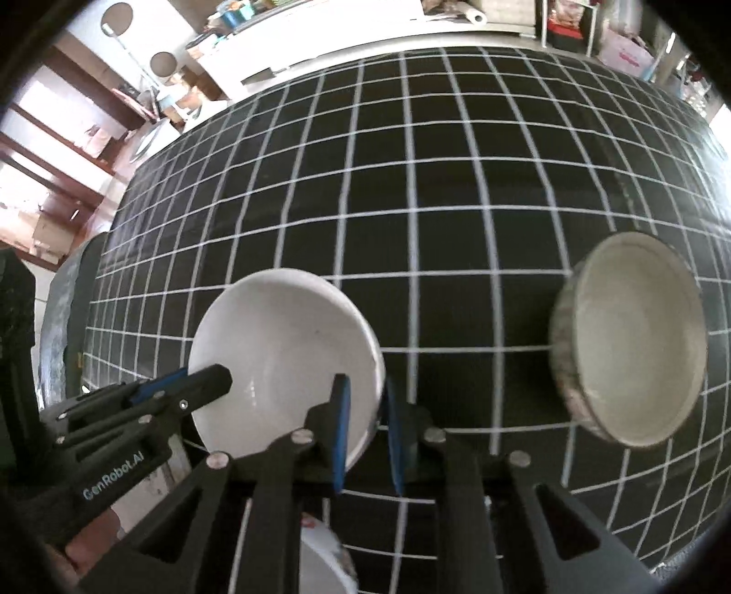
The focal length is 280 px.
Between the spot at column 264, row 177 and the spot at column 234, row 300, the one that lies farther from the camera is the spot at column 264, row 177.
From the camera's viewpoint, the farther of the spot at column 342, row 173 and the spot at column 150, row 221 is the spot at column 150, row 221.
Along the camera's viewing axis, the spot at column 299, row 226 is 20.9 cm out.
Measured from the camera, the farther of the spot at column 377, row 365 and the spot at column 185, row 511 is the spot at column 377, row 365.
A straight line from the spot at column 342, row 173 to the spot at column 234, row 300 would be 13.7 cm long.
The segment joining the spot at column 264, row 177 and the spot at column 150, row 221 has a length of 22.0 cm.
